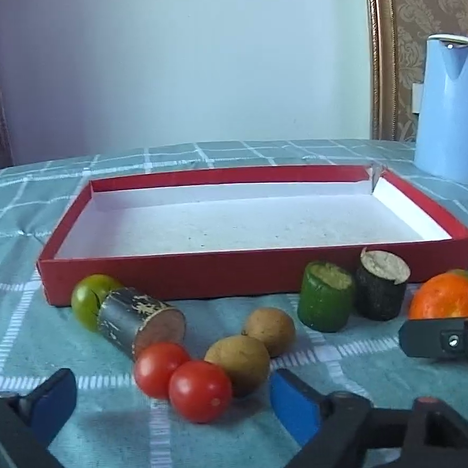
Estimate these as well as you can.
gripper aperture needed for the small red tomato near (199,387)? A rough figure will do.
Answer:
25 mm.
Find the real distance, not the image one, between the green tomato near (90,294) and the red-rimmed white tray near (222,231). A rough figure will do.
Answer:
158 mm.
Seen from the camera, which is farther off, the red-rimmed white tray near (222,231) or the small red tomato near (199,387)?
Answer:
The red-rimmed white tray.
